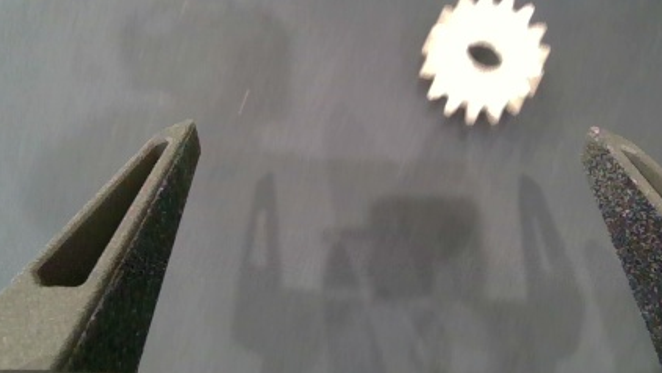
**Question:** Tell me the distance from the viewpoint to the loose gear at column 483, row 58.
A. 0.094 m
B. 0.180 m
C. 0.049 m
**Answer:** B.

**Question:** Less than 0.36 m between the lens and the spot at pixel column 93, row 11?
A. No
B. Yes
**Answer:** B.

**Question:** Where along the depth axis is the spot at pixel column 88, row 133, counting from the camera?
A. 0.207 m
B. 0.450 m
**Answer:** A.

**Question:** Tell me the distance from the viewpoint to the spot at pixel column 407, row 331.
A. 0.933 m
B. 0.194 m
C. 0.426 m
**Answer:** B.

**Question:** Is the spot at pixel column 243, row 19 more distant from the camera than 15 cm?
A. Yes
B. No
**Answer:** A.

